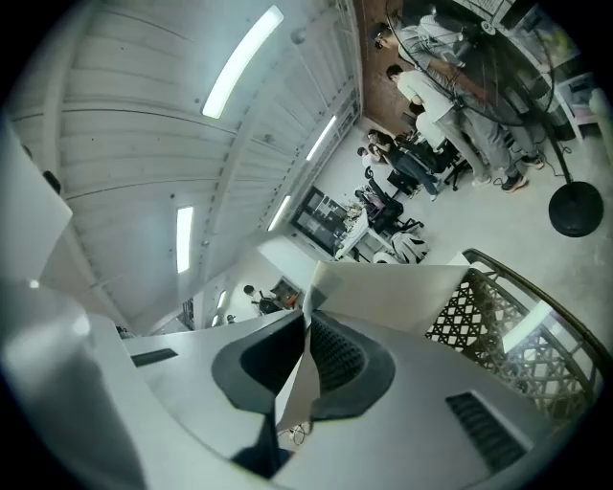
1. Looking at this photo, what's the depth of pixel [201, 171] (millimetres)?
1667 millimetres from the camera.
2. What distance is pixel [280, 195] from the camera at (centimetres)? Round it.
That's 416 centimetres.
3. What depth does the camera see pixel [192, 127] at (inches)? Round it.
About 44 inches.
